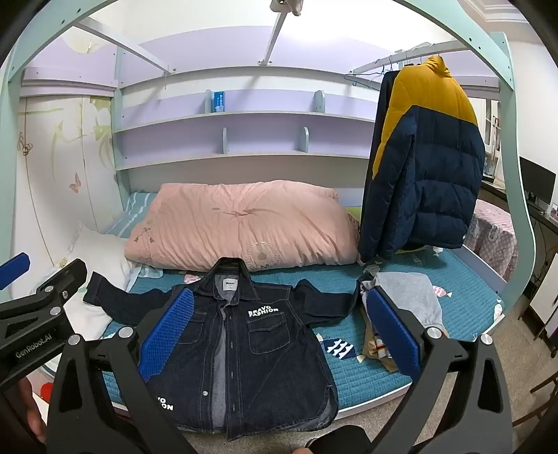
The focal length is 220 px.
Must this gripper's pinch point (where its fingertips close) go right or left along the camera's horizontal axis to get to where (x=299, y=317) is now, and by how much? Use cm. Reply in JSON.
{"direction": "right", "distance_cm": 6.0}

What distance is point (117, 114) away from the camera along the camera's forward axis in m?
0.93

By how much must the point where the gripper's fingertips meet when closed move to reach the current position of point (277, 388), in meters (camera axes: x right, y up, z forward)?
(-0.004, -0.355, 0.284)

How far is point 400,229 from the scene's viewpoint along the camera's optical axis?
69.2cm

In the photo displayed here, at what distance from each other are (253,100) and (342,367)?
4.357 feet

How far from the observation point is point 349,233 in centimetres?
84.4

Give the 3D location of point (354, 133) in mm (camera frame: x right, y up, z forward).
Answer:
(493, 599, 1238)

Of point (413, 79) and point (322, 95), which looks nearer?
point (413, 79)

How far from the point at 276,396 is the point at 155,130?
4.592ft

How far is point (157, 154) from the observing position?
3.691 feet

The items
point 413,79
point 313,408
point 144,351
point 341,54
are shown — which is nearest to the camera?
point 144,351

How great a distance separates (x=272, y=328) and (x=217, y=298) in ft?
0.71

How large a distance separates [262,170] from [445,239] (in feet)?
3.48

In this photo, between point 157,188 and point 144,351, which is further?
point 157,188

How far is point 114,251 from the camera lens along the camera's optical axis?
28.12 inches

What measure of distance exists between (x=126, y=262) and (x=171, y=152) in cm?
72.7

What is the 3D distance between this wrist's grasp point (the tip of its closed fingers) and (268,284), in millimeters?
648

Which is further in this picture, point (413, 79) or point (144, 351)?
point (413, 79)

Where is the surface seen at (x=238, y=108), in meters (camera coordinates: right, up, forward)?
(-0.238, 0.692, 1.106)

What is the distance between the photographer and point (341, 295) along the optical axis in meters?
0.68

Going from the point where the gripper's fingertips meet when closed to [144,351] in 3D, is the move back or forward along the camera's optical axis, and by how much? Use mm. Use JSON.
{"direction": "back", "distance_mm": 62}

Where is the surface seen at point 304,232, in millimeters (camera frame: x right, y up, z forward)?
(97, -22, 814)

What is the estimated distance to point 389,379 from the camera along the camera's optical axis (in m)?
0.42

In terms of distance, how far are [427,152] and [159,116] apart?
4.544 ft

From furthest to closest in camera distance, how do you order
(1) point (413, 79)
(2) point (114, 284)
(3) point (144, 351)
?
(2) point (114, 284)
(1) point (413, 79)
(3) point (144, 351)

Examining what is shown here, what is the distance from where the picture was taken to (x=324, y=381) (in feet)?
1.39

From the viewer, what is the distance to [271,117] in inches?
44.65
